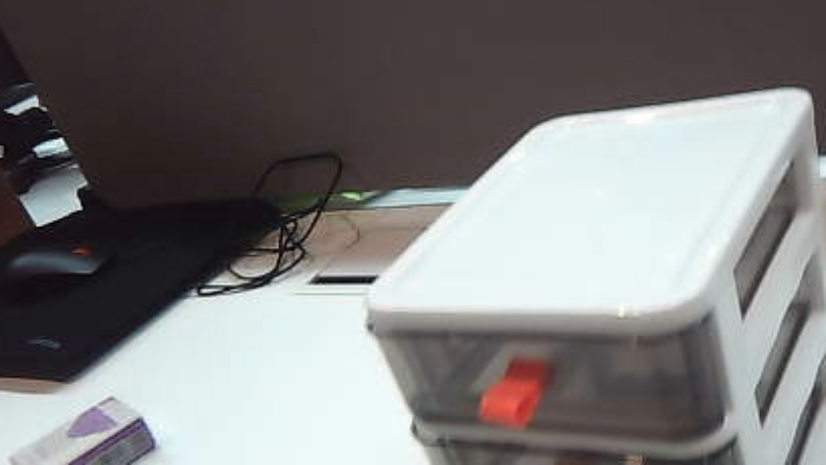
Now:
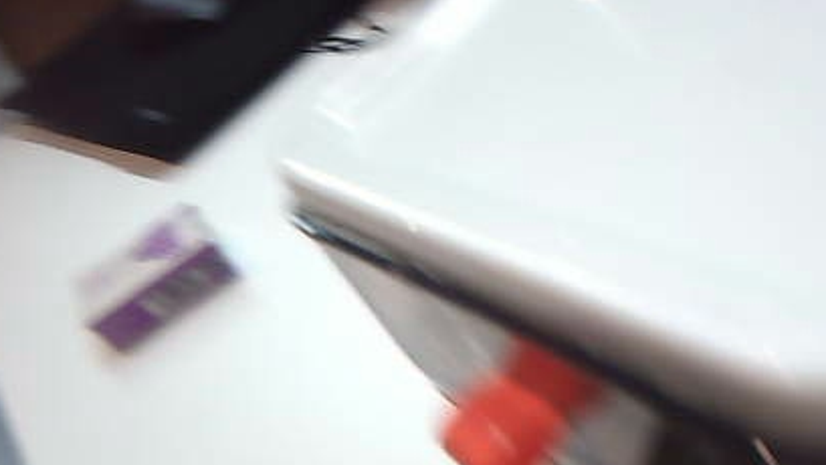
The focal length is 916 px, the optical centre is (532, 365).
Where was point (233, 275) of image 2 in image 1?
[153, 447]
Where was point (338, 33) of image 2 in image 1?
[212, 282]
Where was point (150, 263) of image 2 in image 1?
[88, 438]
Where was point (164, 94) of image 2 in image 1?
[51, 329]
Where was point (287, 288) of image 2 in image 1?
[208, 449]
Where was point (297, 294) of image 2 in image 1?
[218, 452]
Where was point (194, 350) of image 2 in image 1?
out of view
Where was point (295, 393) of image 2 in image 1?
out of view
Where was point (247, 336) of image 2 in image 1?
out of view
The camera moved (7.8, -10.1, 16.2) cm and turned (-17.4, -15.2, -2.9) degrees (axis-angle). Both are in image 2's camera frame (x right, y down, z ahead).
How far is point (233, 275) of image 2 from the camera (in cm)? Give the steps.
Match in image 1: (153, 447)
Lens distortion: small
With the camera's turn undone = (153, 447) rotated by (17.4, 15.2, 2.9) degrees = (415, 156)
Shift in x = 415 - 233 = 182 px
Pixels from centre = 415 - 532 = -117 px
Depth = (focal length * move right - pixels from centre * move ahead) / shift = (916 * 7.8 - (-117) * 16.2) / 182 = (7144.8 - (-1895.4)) / 182 = 9040.2 / 182 = 49.7 cm
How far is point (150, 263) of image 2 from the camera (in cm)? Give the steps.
Match in image 1: (88, 438)
Lens distortion: small
With the camera's turn undone = (88, 438) rotated by (17.4, 15.2, 2.9) degrees = (358, 145)
Shift in x = 358 - 150 = 208 px
Pixels from centre = 358 - 532 = -174 px
Depth = (focal length * move right - pixels from centre * move ahead) / shift = (916 * 7.8 - (-174) * 16.2) / 208 = (7144.8 - (-2818.8)) / 208 = 9963.6 / 208 = 47.9 cm
